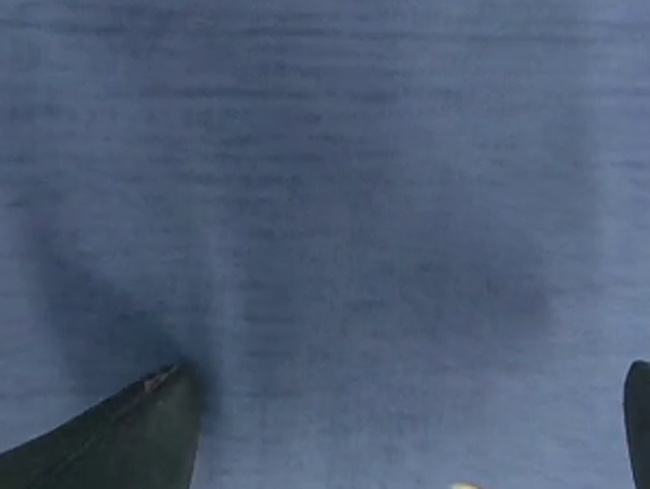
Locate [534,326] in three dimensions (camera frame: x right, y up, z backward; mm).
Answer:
(41, -16, -160)

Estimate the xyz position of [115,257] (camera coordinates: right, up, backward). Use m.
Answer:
(-0.033, -0.002, -0.138)

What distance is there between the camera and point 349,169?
142 millimetres

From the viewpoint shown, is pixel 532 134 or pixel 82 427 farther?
pixel 532 134

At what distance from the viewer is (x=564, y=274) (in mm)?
158

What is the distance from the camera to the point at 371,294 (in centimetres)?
15.0

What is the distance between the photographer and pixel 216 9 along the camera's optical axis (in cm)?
12.9

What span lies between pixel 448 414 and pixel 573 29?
0.075 meters

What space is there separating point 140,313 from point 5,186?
2.9 centimetres

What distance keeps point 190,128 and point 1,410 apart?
2.21 inches

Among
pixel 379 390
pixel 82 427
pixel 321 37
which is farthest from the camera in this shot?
pixel 379 390

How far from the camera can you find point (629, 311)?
0.164 meters

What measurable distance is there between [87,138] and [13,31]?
1.8 cm

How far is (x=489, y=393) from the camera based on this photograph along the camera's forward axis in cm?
16.3

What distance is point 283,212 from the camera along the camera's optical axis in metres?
0.141

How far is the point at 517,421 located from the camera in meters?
0.166

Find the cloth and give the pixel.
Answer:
[392,44]
